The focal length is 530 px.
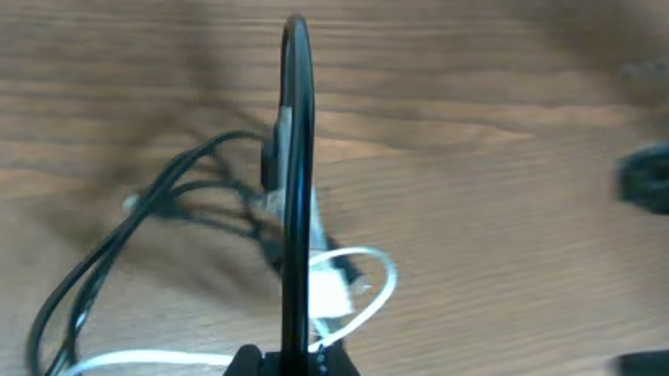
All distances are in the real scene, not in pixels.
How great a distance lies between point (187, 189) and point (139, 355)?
0.091 meters

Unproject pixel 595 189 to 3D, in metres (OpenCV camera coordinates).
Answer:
(0.187, 0.001, 0.392)

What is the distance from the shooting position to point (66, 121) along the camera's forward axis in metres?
0.268

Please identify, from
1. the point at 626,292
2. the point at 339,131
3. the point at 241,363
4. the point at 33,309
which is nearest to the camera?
the point at 241,363

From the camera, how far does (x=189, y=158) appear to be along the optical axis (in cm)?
28.8

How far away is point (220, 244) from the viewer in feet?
0.940

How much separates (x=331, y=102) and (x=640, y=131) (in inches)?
10.00

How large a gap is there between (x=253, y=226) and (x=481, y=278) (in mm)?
152

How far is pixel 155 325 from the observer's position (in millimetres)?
267

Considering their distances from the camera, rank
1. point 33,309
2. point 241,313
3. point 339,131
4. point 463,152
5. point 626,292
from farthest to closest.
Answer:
1. point 626,292
2. point 463,152
3. point 339,131
4. point 241,313
5. point 33,309

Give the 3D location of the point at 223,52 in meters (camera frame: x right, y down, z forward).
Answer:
(-0.066, -0.080, 0.307)

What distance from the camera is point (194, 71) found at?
0.298 meters

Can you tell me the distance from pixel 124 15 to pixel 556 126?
11.83 inches

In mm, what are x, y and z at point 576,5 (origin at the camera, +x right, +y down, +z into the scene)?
(186, -141, 419)

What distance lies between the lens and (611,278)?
15.06 inches

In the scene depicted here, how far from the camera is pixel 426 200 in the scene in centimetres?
33.9

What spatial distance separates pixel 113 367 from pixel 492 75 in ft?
0.997

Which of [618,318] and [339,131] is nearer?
[339,131]

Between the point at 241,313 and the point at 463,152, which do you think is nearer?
the point at 241,313

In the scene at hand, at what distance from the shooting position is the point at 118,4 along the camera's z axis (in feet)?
0.949

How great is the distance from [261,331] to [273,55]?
0.163 meters

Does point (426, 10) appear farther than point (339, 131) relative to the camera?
Yes

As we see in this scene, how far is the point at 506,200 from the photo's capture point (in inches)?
14.24
